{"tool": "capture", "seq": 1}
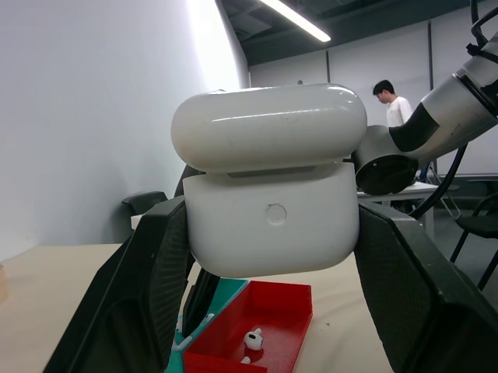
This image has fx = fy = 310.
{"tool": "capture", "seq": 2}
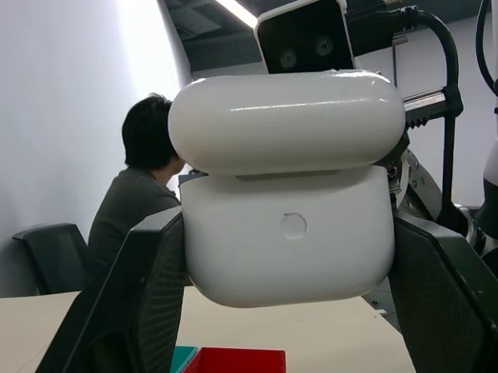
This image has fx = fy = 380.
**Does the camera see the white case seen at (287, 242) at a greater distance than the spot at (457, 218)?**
No.

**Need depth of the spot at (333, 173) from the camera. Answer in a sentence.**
Judging by eye, the spot at (333, 173) is 8.8 centimeters from the camera.

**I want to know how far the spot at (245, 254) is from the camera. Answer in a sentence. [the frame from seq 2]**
Along the camera's viewing axis, the spot at (245, 254) is 8.6 centimeters out.

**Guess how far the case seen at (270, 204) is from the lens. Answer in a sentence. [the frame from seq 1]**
In camera coordinates, the case seen at (270, 204) has a depth of 8.5 centimeters.

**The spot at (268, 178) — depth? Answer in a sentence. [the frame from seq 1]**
The photo places the spot at (268, 178) at a depth of 8.7 centimeters.

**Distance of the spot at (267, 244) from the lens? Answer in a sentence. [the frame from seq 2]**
The estimated depth of the spot at (267, 244) from the camera is 8.6 centimeters.

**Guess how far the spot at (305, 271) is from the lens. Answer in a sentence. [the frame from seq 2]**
The estimated depth of the spot at (305, 271) from the camera is 8.5 centimeters.

